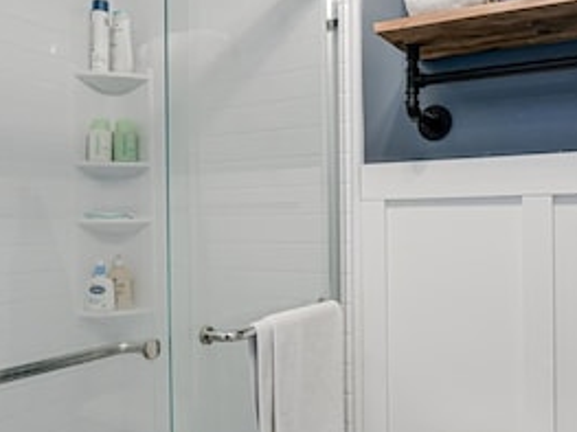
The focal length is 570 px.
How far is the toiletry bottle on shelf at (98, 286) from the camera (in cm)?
135.0
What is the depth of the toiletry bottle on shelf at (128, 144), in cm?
129.0
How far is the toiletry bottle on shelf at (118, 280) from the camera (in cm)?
132.8
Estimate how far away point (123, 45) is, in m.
1.29
